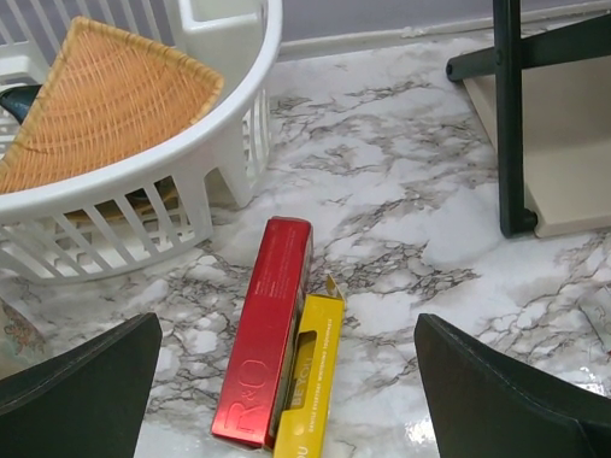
How much farther forward along the approach axis is the open-flapped yellow carton at (309, 405) than the fingertips?

63 millimetres.

How much farther forward along the approach axis is the red carton at (265, 333) than the fingertips?

113 millimetres.

How much farther forward along the approach axis is the white basket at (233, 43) than the fingertips?

390 millimetres.

To grab the open-flapped yellow carton at (309, 405), do I steer left or right?

Right.

